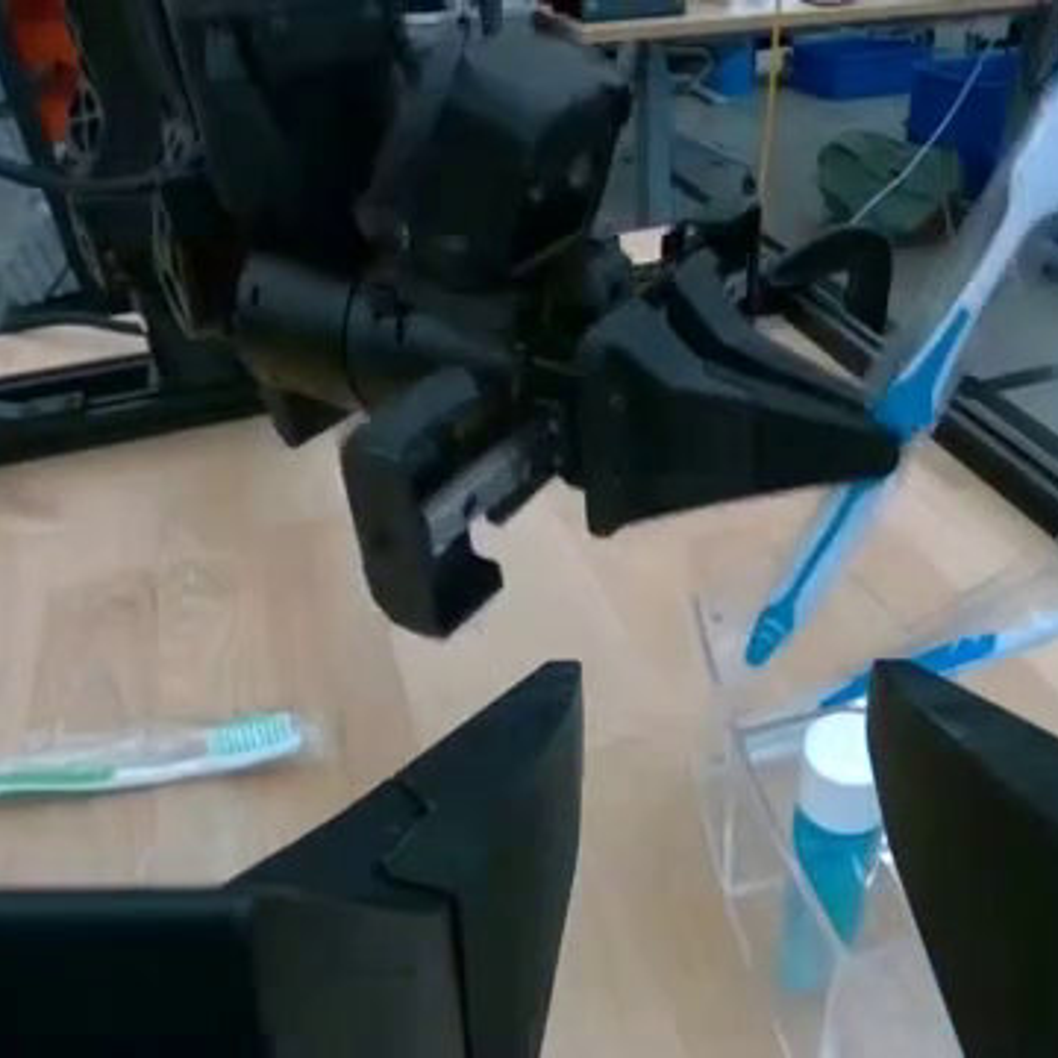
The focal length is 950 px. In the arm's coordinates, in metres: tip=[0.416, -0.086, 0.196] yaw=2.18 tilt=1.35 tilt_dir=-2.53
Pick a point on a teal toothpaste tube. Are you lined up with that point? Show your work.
Teal toothpaste tube: at (821, 853)
Going straight down, the gripper lands: below the picture
Gap right in the picture: about 0.030 m
Gap up in the picture: about 0.071 m
Picture right, in the arm's axes = (cos(yaw), sin(yaw)) = (cos(2.18), sin(2.18)) = (-0.572, 0.820)
Picture up, in the arm's axes = (-sin(yaw), cos(yaw)) = (-0.820, -0.572)
Move = gap right * picture right + gap up * picture up = 0.030 * (-0.572, 0.820) + 0.071 * (-0.820, -0.572) = (-0.075, -0.016) m
Goal = tip + move = (0.416, -0.086) + (-0.075, -0.016) = (0.341, -0.102) m
Distance to move = sqrt((-0.075)^2 + (-0.016)^2) = 0.077 m
Lined up (within 0.02 m)? 0.077 >= 0.02, so no
